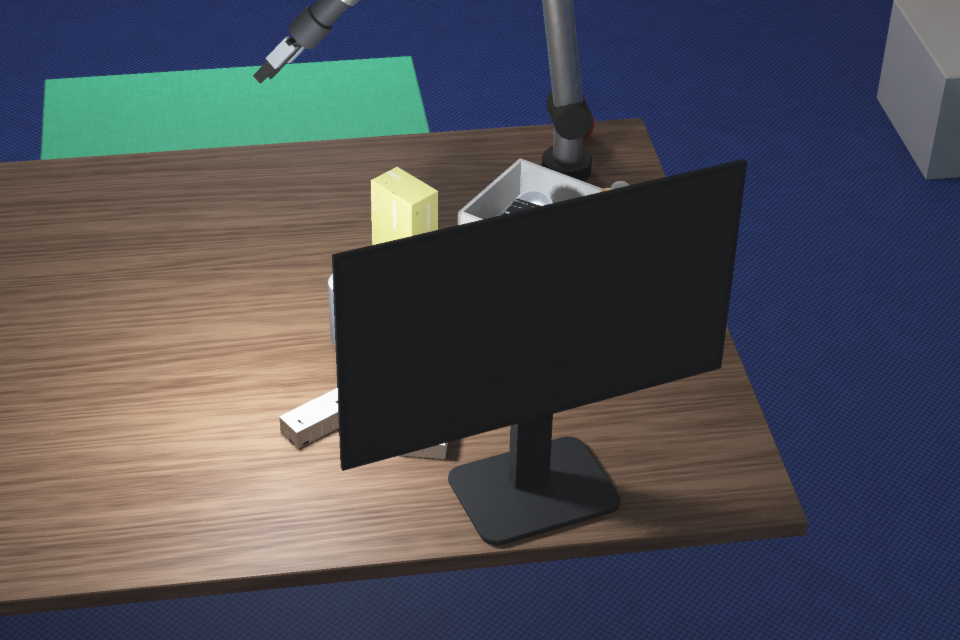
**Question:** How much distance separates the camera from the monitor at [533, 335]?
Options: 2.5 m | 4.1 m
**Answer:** 2.5 m

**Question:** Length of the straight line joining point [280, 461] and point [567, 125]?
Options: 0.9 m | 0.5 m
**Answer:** 0.9 m

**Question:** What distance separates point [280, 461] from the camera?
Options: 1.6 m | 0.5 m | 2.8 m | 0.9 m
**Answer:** 2.8 m

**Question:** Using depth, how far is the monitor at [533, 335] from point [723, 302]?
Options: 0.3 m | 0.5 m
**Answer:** 0.3 m

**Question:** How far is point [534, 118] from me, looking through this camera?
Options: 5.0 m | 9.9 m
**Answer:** 5.0 m

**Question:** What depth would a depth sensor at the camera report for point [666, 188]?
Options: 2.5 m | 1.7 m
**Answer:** 2.5 m

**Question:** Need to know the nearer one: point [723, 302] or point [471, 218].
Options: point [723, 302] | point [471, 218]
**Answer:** point [723, 302]

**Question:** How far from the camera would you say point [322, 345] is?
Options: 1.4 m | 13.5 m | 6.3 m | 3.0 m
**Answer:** 3.0 m

